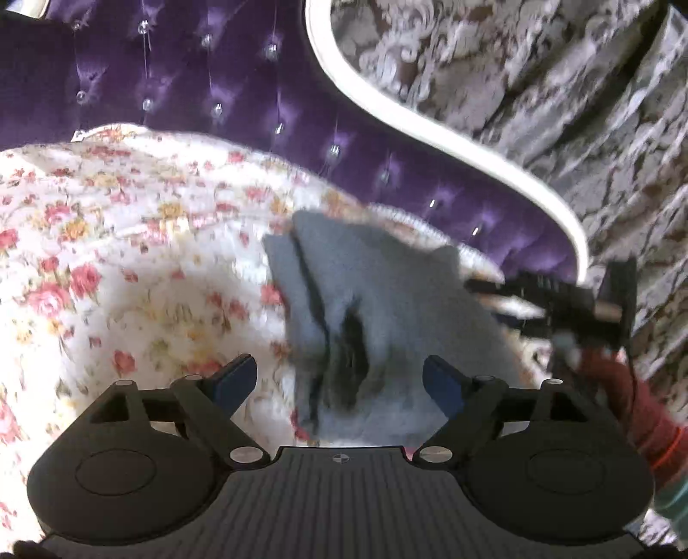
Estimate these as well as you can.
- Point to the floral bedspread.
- 129,258
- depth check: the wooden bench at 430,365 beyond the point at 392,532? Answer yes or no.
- not in this picture
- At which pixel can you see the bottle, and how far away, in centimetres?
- not found
